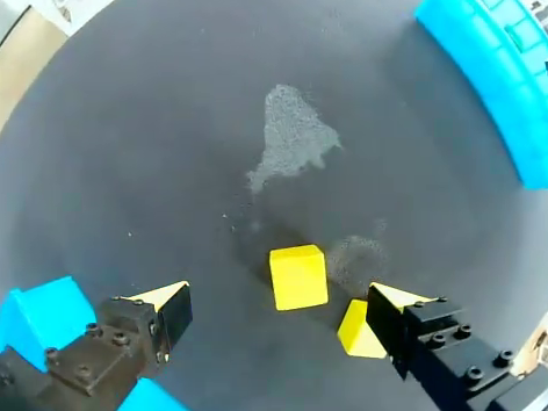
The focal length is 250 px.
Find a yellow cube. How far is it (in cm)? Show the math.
Location: (296, 267)
Endpoints: (271, 281), (325, 273)
Size in the image = sqrt((325 - 271)^2 + (281 - 273)^2) = 55 px
Physical size: about 3.0 cm
Distance from the camera = focal length * physical size / size in the image = 250 * 3.0 / 55 = 13.6 cm
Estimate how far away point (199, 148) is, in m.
0.154
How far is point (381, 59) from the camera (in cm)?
16.1
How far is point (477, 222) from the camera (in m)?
0.163
